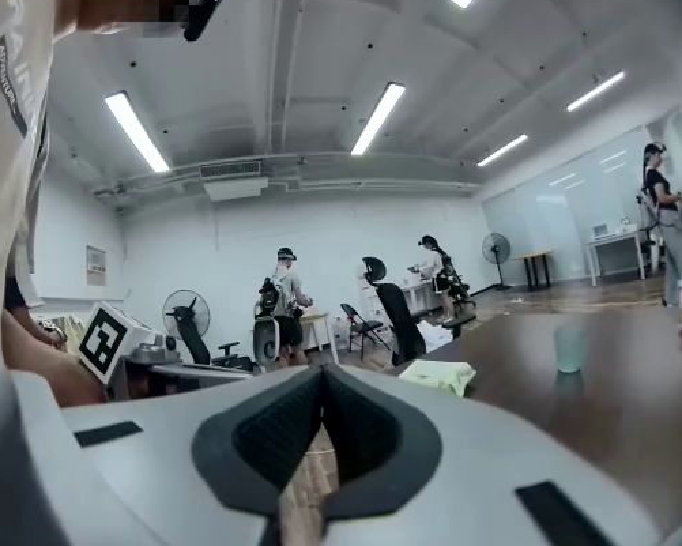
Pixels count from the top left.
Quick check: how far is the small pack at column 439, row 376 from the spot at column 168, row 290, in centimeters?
roughly 379.0 centimeters
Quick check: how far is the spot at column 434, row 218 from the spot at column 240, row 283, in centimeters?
roughly 436.2 centimeters
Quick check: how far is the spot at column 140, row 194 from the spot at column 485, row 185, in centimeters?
roughly 778.2 centimeters
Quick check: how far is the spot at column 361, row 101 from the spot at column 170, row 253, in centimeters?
roughly 396.1 centimeters
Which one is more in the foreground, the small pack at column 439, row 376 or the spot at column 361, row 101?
the small pack at column 439, row 376
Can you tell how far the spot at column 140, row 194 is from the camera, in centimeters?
roughly 255.3 centimeters
